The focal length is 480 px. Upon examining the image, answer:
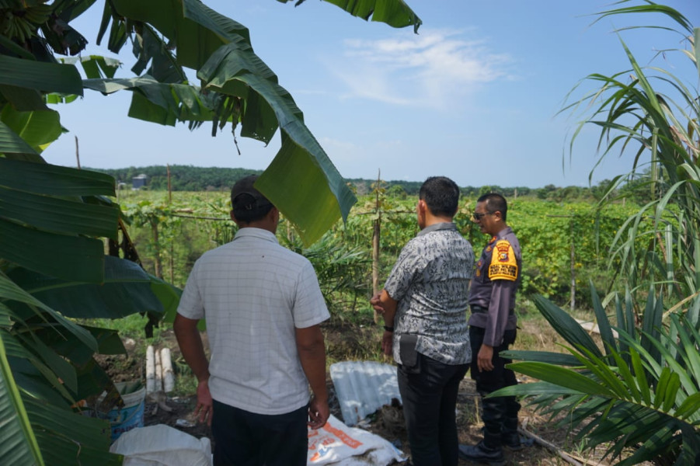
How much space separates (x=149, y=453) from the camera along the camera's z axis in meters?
2.52

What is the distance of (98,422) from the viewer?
126 centimetres

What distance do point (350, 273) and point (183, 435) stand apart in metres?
3.38

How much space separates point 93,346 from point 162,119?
2.60 meters

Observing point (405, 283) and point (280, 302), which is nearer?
point (280, 302)

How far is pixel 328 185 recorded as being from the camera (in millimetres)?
1601

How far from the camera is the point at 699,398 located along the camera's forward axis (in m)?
1.47

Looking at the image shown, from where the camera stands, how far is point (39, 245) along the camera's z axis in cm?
151

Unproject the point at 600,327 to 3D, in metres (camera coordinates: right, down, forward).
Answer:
(1.10, 0.41, 2.11)

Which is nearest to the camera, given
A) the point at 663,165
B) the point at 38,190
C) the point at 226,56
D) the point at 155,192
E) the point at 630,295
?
the point at 38,190

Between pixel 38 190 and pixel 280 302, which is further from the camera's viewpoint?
pixel 280 302

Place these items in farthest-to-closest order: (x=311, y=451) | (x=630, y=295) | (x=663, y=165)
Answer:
(x=311, y=451) > (x=663, y=165) > (x=630, y=295)

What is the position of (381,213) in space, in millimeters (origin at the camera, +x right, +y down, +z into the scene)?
(425, -254, 6414)

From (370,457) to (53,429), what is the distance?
2415 mm

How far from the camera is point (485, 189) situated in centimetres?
917

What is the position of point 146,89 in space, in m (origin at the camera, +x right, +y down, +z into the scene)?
(-1.27, -0.90, 3.00)

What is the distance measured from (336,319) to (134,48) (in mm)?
3942

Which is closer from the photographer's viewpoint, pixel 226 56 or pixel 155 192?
pixel 226 56

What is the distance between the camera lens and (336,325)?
621cm

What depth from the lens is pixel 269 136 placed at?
2.08m

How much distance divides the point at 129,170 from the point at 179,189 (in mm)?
19243

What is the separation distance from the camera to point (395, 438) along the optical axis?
3654 millimetres

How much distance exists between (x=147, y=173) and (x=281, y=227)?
47707 mm
